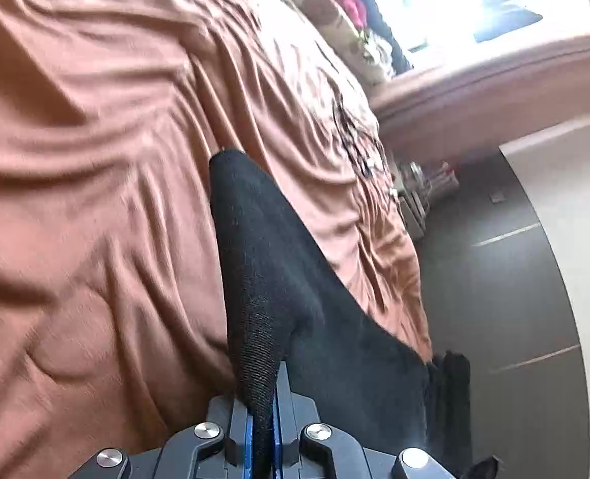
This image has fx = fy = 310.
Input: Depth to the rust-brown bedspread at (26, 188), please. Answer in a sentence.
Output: The rust-brown bedspread at (26, 188) appears at a camera distance of 12.7 cm.
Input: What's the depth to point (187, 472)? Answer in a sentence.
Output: Along the camera's viewing axis, point (187, 472) is 5.2 cm out.
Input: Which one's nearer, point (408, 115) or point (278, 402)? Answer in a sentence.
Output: Of the two, point (408, 115) and point (278, 402), the one nearest the camera is point (278, 402).
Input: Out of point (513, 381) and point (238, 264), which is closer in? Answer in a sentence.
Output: Between point (238, 264) and point (513, 381), the nearer to the camera turns out to be point (238, 264).
